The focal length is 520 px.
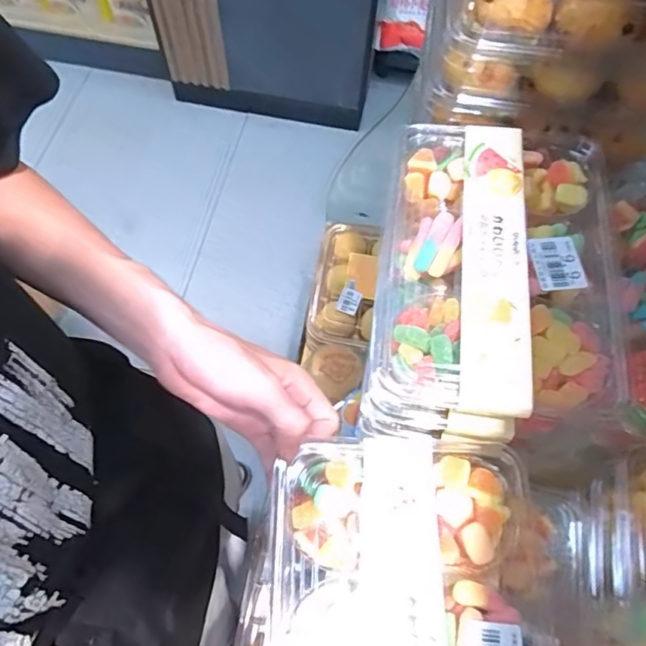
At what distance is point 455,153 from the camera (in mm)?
380

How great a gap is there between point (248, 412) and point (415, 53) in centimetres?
161.9

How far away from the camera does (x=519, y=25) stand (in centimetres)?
33.9

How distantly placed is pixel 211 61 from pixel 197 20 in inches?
4.52

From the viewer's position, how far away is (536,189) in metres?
0.369

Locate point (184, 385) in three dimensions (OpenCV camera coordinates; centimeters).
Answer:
(-8.6, 3.9, 31.9)

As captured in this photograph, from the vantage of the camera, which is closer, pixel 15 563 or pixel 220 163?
pixel 15 563

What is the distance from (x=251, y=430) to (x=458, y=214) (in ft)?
0.662

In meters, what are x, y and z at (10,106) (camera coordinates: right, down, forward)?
(-0.200, -0.138, 0.329)

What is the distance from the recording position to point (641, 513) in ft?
1.011

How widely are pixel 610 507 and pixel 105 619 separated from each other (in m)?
0.319

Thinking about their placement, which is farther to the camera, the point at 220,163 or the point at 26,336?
the point at 220,163

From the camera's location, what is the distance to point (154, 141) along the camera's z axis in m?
1.804

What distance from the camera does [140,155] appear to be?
181.1cm

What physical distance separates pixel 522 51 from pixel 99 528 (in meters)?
0.401

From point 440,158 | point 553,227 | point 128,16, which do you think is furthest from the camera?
point 128,16

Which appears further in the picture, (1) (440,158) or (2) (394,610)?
(1) (440,158)

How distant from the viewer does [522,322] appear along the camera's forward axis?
31.3cm

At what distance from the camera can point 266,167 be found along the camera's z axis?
176.4 cm

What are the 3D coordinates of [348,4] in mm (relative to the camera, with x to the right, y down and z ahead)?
(75, -925, 1497)

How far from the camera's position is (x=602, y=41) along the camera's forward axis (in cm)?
34.6

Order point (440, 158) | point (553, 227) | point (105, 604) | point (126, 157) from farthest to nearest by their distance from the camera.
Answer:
point (126, 157)
point (440, 158)
point (553, 227)
point (105, 604)

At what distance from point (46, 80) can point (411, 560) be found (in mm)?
371
